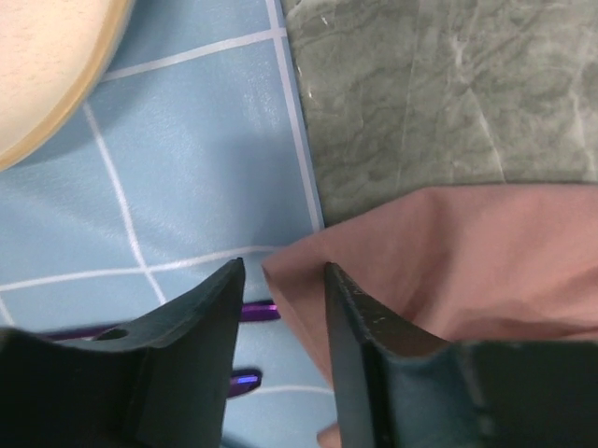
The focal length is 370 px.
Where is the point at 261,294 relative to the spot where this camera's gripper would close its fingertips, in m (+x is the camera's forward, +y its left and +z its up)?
(0.023, 0.011, -0.014)

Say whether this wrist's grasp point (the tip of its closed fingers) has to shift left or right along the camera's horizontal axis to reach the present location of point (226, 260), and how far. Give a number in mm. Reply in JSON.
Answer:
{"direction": "left", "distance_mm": 26}

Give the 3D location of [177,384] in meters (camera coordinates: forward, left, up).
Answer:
(0.072, 0.024, -0.031)

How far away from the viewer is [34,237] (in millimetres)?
167

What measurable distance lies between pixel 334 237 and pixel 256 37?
0.265ft

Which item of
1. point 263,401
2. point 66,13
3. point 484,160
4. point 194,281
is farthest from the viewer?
point 263,401

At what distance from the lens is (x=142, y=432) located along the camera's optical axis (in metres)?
0.06

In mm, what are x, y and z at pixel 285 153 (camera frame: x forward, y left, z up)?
(146, 5, 29)

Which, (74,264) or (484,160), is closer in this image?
(484,160)

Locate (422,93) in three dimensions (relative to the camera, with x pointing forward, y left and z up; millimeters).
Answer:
(140, -48, 51)

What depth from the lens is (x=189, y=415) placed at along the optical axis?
0.260ft

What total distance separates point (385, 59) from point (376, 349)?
0.11m

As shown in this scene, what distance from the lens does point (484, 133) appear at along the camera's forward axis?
0.472 ft

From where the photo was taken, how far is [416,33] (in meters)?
0.13

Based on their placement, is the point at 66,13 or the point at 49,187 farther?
the point at 49,187

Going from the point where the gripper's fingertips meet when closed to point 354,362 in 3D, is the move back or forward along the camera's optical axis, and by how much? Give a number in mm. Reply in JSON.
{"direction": "back", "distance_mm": 76}

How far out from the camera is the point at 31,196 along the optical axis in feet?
0.53

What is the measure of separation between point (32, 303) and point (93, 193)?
72 millimetres

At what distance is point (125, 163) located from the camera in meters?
0.15

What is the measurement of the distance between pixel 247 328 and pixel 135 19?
13.9 centimetres

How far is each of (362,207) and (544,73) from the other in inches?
3.31

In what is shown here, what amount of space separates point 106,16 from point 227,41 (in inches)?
1.65

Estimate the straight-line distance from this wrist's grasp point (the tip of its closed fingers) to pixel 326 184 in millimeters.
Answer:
40

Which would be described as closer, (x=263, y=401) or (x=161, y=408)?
(x=161, y=408)

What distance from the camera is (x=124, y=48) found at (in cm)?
13.6

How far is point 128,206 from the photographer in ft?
0.52

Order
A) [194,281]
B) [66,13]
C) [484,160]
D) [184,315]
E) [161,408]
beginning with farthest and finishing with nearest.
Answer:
1. [194,281]
2. [484,160]
3. [66,13]
4. [184,315]
5. [161,408]
